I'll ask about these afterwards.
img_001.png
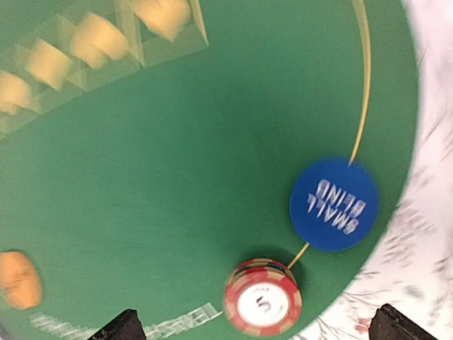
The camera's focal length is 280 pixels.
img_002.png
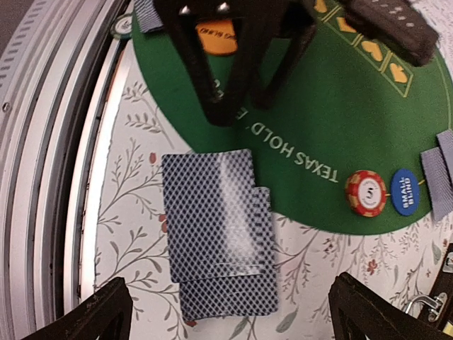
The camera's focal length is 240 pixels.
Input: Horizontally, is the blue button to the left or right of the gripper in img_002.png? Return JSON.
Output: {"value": "right"}
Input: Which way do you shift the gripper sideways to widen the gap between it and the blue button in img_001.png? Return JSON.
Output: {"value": "left"}
